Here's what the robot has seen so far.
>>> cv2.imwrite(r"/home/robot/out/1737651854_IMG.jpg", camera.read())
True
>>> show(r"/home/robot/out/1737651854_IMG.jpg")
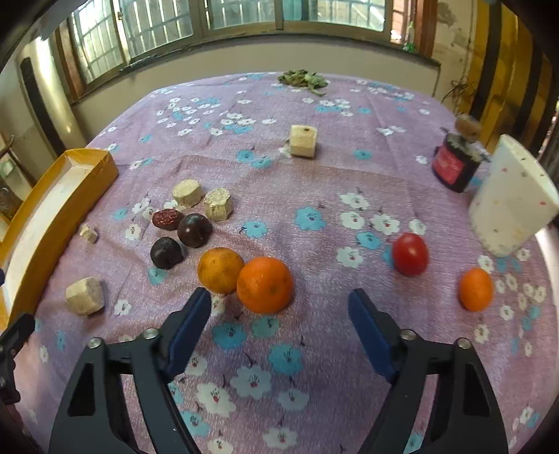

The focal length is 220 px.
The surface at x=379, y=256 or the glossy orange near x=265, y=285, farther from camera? The surface at x=379, y=256
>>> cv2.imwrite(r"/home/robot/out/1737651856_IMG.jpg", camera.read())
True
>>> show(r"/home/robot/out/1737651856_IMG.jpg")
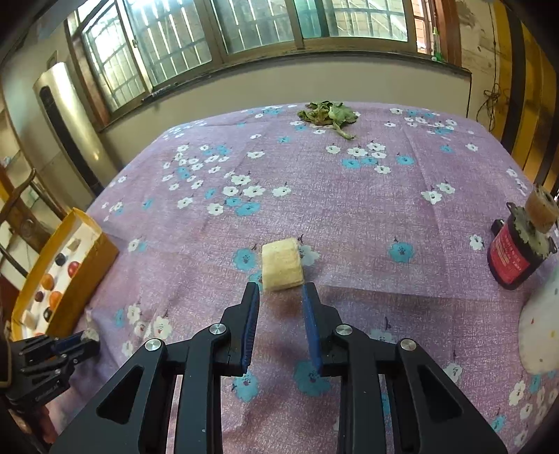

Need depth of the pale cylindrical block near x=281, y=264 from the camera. Approx. 15.4 centimetres
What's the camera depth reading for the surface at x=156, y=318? Approx. 16.2 centimetres
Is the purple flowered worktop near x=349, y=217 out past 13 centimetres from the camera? Yes
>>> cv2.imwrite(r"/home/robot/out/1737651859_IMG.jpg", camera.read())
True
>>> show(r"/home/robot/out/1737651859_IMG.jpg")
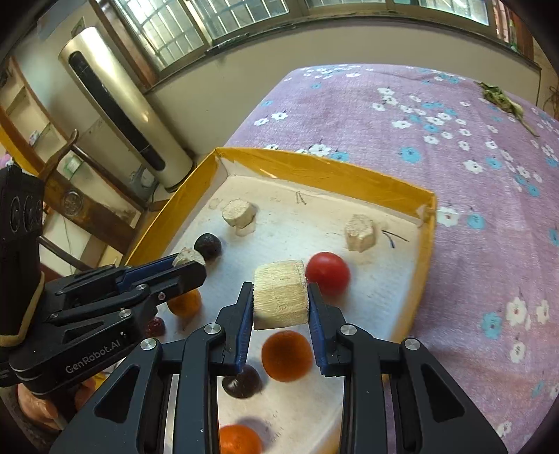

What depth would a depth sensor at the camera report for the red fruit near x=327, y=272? Approx. 13.6 centimetres
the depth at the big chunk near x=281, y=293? Approx. 9.8 centimetres
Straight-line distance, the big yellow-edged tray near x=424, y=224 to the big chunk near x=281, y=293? Approx. 11.8 centimetres
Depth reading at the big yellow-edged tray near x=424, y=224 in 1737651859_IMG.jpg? Approx. 13.3 centimetres
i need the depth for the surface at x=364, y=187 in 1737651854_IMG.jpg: Approx. 19.7 centimetres
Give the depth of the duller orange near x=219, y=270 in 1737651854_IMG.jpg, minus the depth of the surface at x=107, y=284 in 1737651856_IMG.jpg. -7.6 centimetres
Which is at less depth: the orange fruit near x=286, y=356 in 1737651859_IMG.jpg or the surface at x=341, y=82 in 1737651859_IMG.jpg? The orange fruit near x=286, y=356 in 1737651859_IMG.jpg
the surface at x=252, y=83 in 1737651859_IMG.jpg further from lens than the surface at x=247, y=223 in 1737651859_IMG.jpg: Yes
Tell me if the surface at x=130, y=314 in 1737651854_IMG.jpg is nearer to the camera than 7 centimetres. No
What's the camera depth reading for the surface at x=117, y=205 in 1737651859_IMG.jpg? Approx. 147.1 centimetres
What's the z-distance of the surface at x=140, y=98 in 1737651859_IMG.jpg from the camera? Approx. 113.3 centimetres
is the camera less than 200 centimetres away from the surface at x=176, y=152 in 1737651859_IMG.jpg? Yes
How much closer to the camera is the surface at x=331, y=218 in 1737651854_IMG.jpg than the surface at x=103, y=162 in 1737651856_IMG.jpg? 113.1 centimetres
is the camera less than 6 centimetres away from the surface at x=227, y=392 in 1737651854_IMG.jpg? No
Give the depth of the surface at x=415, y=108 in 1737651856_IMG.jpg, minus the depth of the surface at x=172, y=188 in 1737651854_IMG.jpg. 14.0 centimetres
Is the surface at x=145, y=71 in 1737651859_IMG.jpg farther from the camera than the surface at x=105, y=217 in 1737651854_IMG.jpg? Yes
